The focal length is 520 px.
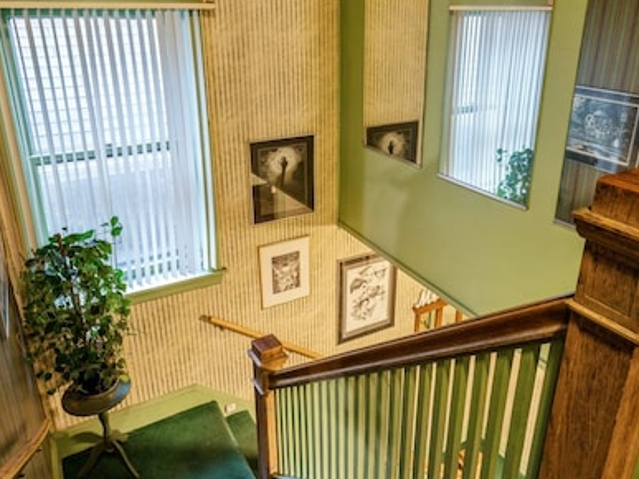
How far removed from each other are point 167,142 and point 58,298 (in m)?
1.15

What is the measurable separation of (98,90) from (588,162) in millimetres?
2727

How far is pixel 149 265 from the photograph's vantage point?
12.3 ft

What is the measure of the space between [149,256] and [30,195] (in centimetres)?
86

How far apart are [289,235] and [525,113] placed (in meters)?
2.11

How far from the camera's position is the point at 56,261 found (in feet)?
10.3

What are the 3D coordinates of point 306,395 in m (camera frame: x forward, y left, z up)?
(2.50, 0.06, -0.72)

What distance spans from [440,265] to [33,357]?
2.49 meters

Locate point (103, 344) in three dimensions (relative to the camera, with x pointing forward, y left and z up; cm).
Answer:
(336, 133, -64)

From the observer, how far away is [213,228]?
3845mm

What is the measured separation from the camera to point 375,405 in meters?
1.91

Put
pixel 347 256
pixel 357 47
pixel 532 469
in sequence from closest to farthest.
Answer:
pixel 532 469
pixel 357 47
pixel 347 256

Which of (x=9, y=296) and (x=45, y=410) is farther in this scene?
(x=45, y=410)

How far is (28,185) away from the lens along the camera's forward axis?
3.15 m

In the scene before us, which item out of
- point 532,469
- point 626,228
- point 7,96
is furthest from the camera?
point 7,96

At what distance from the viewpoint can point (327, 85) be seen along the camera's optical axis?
381 centimetres

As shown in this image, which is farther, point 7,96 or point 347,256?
point 347,256

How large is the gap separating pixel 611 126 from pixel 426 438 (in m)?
1.64

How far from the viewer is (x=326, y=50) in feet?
12.1

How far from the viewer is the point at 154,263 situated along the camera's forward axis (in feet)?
12.4

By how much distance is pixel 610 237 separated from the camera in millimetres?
872

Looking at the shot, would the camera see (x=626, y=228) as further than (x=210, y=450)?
No

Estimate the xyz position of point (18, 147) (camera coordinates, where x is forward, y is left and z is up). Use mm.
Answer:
(3042, 1717, 535)
